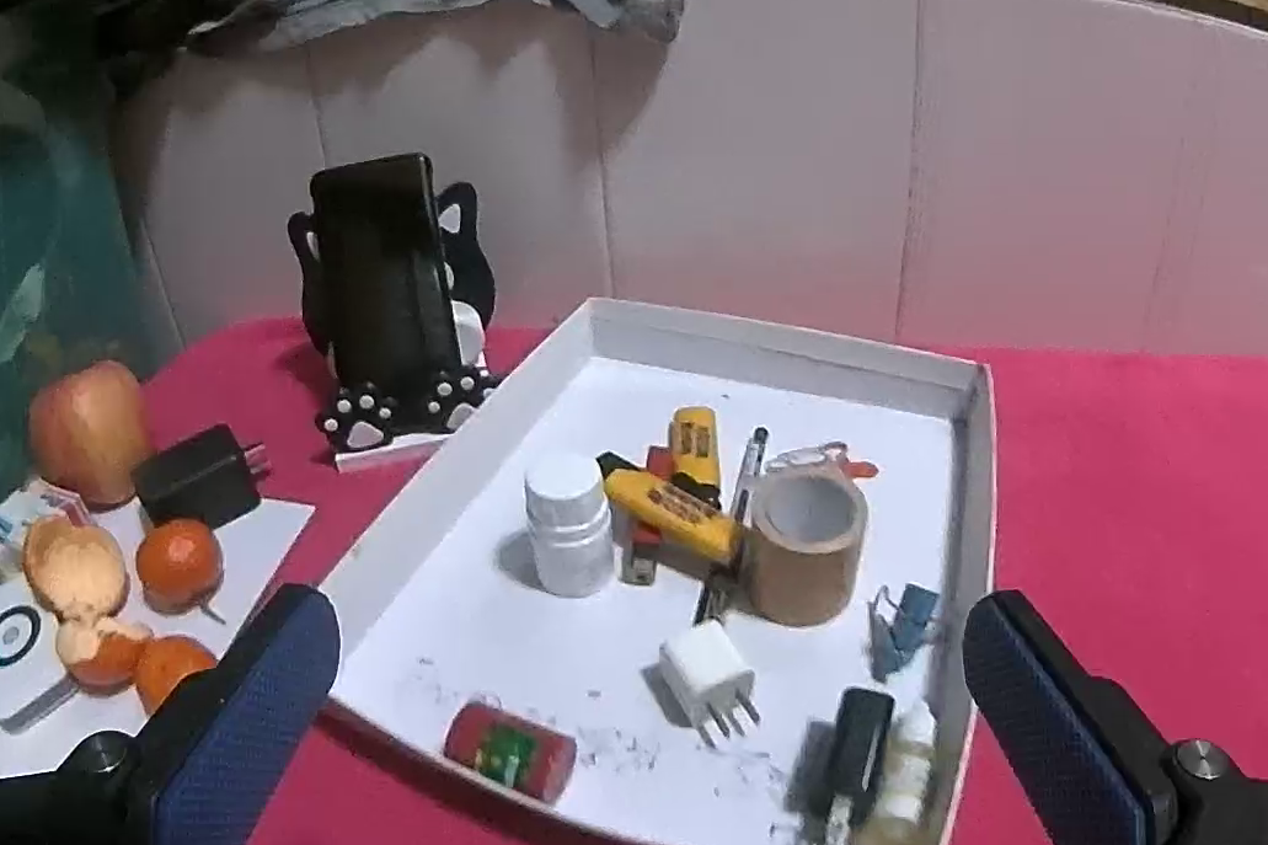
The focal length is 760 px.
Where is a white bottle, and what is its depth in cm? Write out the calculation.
Location: (568, 523)
Edge pixels: (529, 529), (611, 518)
Size in pixels = √((611 - 529)² + (529 - 518)²) = 83 px
Physical size ≈ 3.4 cm
Depth = focal length · physical size / size in pixels = 760 · 3.4 / 83 = 31.1 cm
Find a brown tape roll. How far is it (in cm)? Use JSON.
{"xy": [806, 551], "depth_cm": 28.0}
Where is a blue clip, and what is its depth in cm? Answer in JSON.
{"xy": [905, 618], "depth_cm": 27.6}
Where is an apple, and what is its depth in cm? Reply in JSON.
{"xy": [90, 428], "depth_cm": 34.0}
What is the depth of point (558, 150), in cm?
45.6
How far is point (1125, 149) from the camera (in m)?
0.401
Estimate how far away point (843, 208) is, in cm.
45.3
